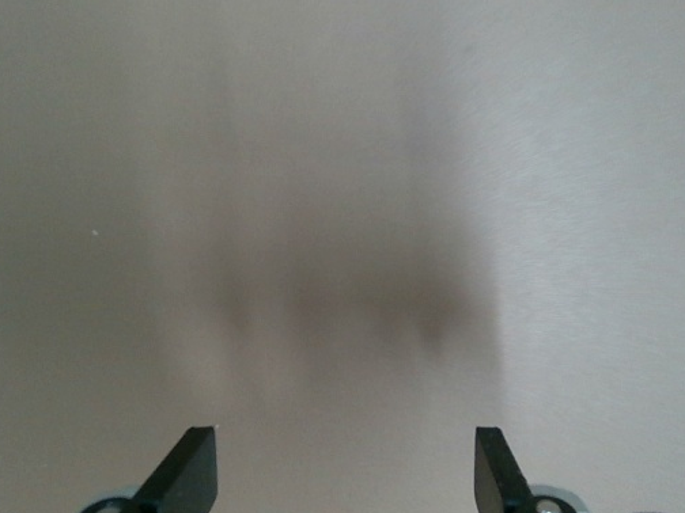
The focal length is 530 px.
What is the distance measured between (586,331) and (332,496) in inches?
5.32

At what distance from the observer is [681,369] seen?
210mm

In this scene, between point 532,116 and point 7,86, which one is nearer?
point 532,116

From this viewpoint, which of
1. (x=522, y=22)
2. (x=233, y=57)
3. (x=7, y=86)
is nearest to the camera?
(x=522, y=22)

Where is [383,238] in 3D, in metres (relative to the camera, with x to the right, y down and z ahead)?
(0.018, -0.008, 0.227)

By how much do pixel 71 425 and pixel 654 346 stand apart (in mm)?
269

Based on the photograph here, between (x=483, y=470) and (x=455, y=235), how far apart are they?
4.25 inches

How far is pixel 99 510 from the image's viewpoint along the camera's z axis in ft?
0.37

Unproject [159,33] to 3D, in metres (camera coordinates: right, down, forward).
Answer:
(-0.081, -0.099, 0.236)

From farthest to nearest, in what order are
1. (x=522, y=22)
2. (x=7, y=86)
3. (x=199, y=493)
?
(x=7, y=86) → (x=522, y=22) → (x=199, y=493)

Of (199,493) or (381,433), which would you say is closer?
(199,493)

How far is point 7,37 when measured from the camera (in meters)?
0.25

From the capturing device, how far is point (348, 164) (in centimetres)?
22.7

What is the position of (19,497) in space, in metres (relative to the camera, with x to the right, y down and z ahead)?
(-0.159, 0.119, 0.273)

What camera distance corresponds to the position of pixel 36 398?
0.872 ft

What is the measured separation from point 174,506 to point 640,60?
22.3cm

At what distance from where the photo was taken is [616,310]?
0.21 meters

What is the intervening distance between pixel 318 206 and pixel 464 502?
146 mm

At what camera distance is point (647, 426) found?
21.5 centimetres

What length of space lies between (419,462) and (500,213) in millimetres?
116

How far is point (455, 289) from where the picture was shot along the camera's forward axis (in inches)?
8.81

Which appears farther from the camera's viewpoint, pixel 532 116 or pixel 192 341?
pixel 192 341

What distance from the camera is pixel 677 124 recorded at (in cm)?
20.1
